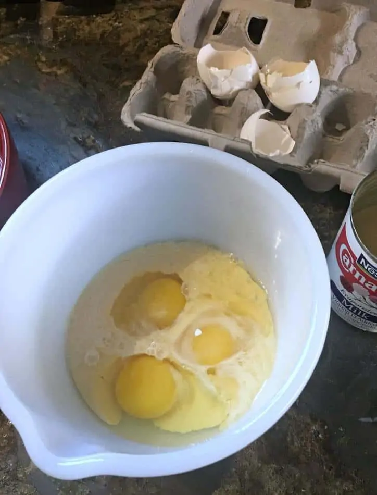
[request] Camera-to-egg yolk at x=146, y=387 range?
A: 296 millimetres
B: 525 millimetres
C: 929 millimetres
D: 1645 millimetres
[reply] B
[request] What's the distance from my viewpoint to the broken eggshell at x=227, y=71?
A: 2706 millimetres
B: 1257 millimetres
C: 584 millimetres
[reply] C
[request] What distance is pixel x=327, y=192 from the camera at?
A: 393 millimetres
B: 599 millimetres
C: 258 millimetres
[reply] B
[request] Camera distance of pixel x=372, y=230?
A: 4156 millimetres
B: 2117 millimetres
C: 549 millimetres
D: 1079 millimetres
[reply] C
[request] So is pixel x=55, y=6 further from the camera than 440 millimetres, would you say?
A: Yes
B: No
[reply] A
[request] What depth would a depth sensor at the camera report for pixel x=22, y=147?
A: 631 millimetres
B: 181 millimetres
C: 97 millimetres
D: 338 millimetres
[reply] A
[request] distance from the egg yolk at x=146, y=387 to the broken eggshell at x=227, y=71?
A: 58 millimetres
B: 113 millimetres
C: 221 millimetres
D: 432 millimetres
[reply] C
